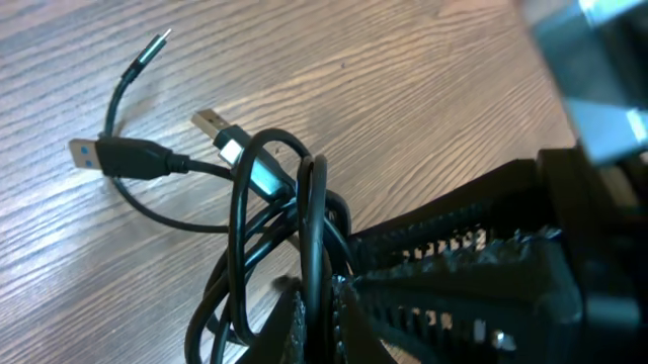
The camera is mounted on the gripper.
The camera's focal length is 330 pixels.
camera depth of the spot at pixel (62, 262) ... 0.233 m.
the wood table at (425, 71) depth value ... 0.452 m.
greater camera distance (the spot at pixel (458, 283), the spot at pixel (113, 202)) ... The spot at pixel (113, 202).
camera range to the spot at pixel (377, 176) ... 0.389 m.
the spot at pixel (48, 59) z distance from camera ... 0.241 m.
